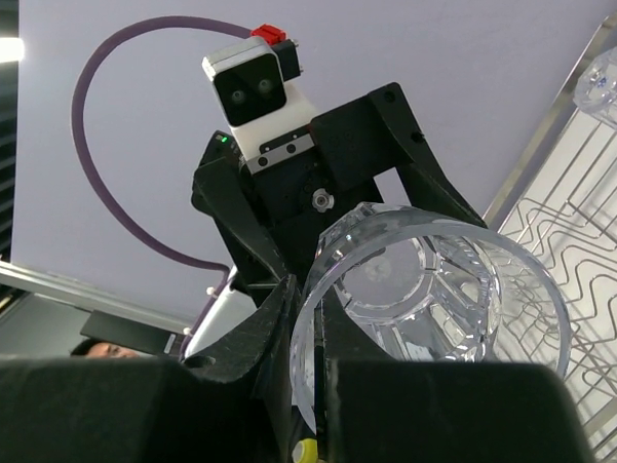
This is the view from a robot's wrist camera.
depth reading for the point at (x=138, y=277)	83.5 centimeters
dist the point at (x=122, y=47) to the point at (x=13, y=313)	320.7 centimeters
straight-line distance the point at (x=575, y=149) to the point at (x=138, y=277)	81.7 centimeters
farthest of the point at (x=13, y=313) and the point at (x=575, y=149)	the point at (x=13, y=313)
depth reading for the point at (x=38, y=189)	75.2 centimeters
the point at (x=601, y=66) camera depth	40.7 centimeters
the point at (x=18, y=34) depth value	62.6 centimeters
